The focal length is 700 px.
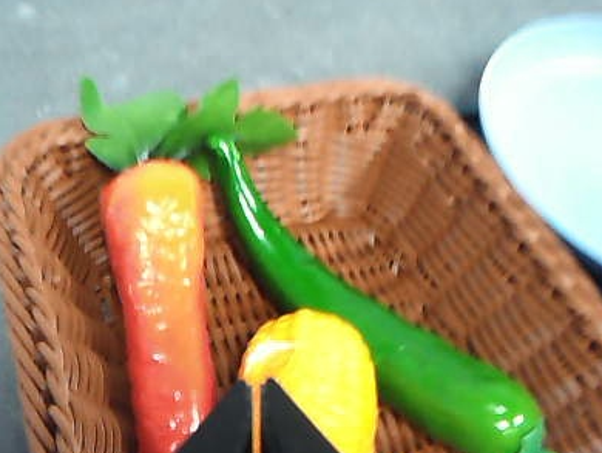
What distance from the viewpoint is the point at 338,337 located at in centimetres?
23.4

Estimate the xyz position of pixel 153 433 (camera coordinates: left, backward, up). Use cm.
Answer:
(4.7, -22.3, -6.6)

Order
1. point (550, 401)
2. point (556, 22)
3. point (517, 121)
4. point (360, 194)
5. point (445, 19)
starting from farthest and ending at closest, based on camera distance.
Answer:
point (445, 19) > point (556, 22) > point (517, 121) > point (360, 194) > point (550, 401)

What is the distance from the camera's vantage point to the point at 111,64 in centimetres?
39.6

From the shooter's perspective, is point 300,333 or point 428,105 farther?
point 428,105

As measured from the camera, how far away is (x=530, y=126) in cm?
40.5

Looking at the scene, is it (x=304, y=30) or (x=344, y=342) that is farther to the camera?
(x=304, y=30)

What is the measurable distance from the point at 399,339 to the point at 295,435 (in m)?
0.161

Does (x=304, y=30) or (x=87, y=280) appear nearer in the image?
(x=87, y=280)

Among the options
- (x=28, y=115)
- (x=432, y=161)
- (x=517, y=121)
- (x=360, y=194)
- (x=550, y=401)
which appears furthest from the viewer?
(x=517, y=121)

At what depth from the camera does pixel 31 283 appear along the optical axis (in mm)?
218

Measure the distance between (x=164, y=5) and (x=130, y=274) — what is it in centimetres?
25.9

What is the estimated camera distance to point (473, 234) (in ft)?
0.954

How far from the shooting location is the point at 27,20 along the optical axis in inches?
16.10

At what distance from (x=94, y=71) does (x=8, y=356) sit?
0.181m

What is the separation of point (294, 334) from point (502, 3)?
361 millimetres

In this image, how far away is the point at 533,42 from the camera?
0.424 m

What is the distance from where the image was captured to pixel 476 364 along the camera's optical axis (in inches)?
9.99

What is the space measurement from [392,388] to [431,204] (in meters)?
0.090

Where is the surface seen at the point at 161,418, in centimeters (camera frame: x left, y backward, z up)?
(4.5, -22.4, -6.2)

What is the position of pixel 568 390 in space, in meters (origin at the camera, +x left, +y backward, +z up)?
(-0.094, -0.254, -0.058)

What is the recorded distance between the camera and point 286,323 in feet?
0.782

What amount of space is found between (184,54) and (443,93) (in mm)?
156
